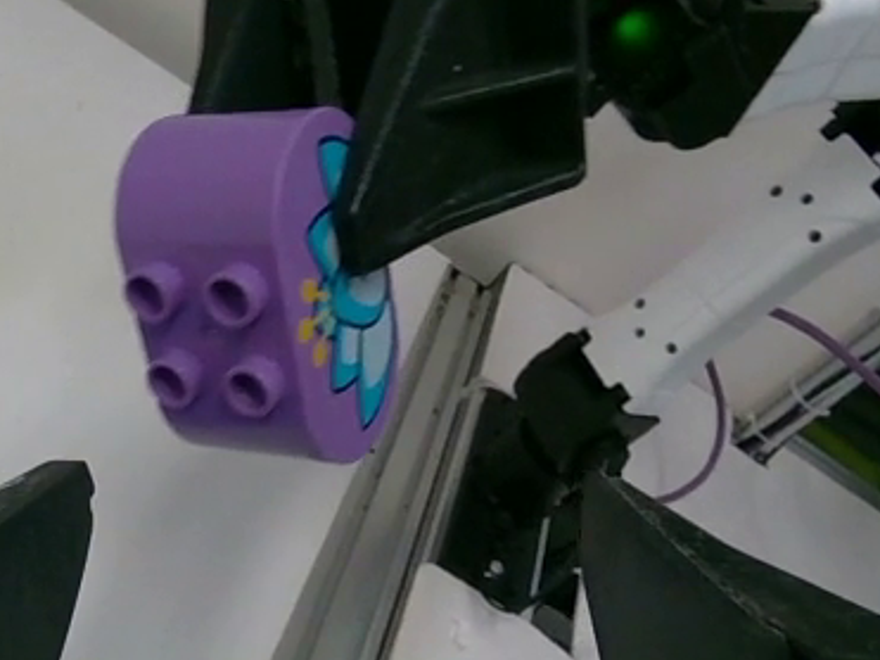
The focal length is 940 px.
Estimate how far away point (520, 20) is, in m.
0.198
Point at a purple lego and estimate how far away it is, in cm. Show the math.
Position in the image: (266, 343)
Edge pixels: (230, 115), (284, 453)
Size in the image = sqrt((284 - 230)^2 + (453 - 115)^2) = 342 px
True size: about 5.7 cm
Distance = focal length * true size / size in the image = 940 * 5.7 / 342 = 15.7 cm
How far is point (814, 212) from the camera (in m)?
0.509
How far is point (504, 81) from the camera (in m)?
0.189
